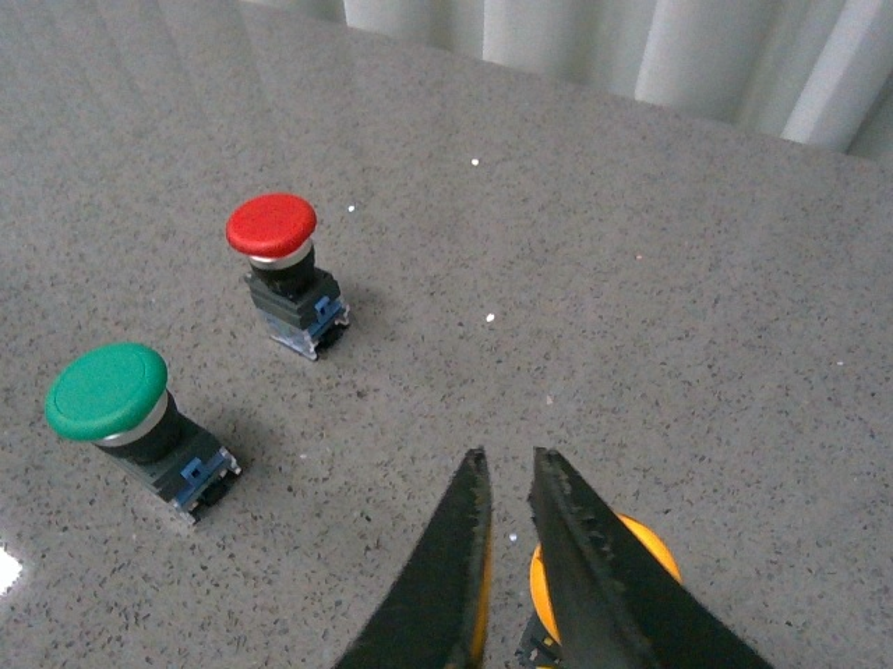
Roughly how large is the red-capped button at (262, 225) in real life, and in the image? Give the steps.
Real size ≈ 3.6 cm
Edges: (228, 225), (314, 225)
Size in pixels = 314 - 228 = 86 px
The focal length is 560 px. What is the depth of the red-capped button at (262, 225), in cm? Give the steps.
Depth = focal length × real size / size in pixels = 560 × 3.6 / 86 = 23.4 cm
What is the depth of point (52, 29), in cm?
55.5
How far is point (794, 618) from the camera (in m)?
0.199
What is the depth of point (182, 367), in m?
0.279
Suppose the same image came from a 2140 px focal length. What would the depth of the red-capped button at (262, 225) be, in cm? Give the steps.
Depth = focal length × real size / size in pixels = 2140 × 3.6 / 86 = 89.6 cm
